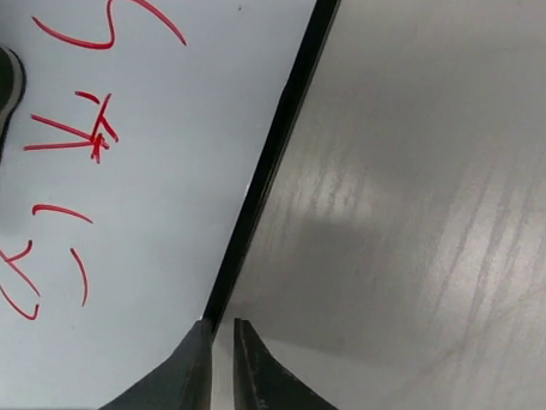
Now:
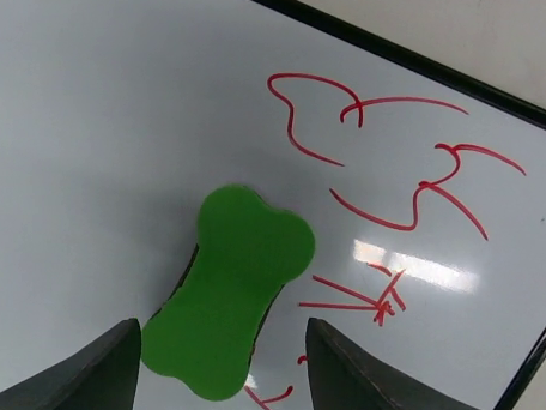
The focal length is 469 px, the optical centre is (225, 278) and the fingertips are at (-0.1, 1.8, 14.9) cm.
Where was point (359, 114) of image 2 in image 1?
out of view
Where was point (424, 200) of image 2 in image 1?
[117, 11]
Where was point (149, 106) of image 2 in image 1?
out of view
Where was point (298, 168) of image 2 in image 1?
out of view
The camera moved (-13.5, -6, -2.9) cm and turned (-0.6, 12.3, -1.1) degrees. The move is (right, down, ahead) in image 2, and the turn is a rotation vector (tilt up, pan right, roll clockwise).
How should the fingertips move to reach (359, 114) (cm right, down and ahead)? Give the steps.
Match in image 1: out of view, so can't triangulate
Estimated depth: about 16.3 cm
Right of the camera = (x - centre x) * depth / focal length = (359 - 225) * 16.3 / 469 = 4.7 cm
Down from the camera = (y - centre y) * depth / focal length = (114 - 278) * 16.3 / 469 = -5.7 cm
Offset = (right, down, depth) - fingertips = (4.7, -5.7, 16.3) - (-0.1, 1.8, 14.9) = (4.8, -7.5, 1.4) cm
Is that point where the fingertips would close? no
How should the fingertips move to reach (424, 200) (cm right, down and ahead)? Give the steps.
Match in image 1: (117, 11)
Lens distortion: small
With the camera's turn undone = (117, 11) rotated by (0.6, -12.3, 1.1) degrees = (8, -20)
Shift in x = 8 - 424 = -416 px
Pixels from centre = 8 - 225 = -217 px
Depth = (focal length * move right - pixels from centre * move ahead) / shift = (469 * (-13.5) - (-217) * (-2.9)) / (-416) = (-6331.5 - 629.3) / (-416) = -6960.8 / (-416) = 16.7 cm
Right of the camera = (x - centre x) * depth / focal length = (424 - 225) * 16.7 / 469 = 7.1 cm
Down from the camera = (y - centre y) * depth / focal length = (200 - 278) * 16.7 / 469 = -2.8 cm
Offset = (right, down, depth) - fingertips = (7.1, -2.8, 16.7) - (-0.1, 1.8, 14.9) = (7.2, -4.6, 1.8) cm
Is that point where the fingertips would close? no
